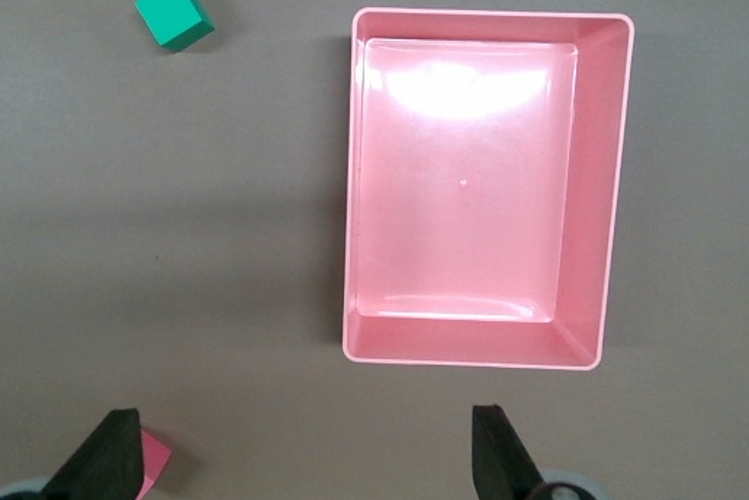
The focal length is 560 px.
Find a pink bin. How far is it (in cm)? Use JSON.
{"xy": [488, 114], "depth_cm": 58.9}
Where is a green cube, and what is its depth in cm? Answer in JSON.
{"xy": [172, 10], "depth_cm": 53.4}
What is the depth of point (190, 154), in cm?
60.7
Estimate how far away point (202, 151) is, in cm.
60.5
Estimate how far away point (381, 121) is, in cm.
59.5
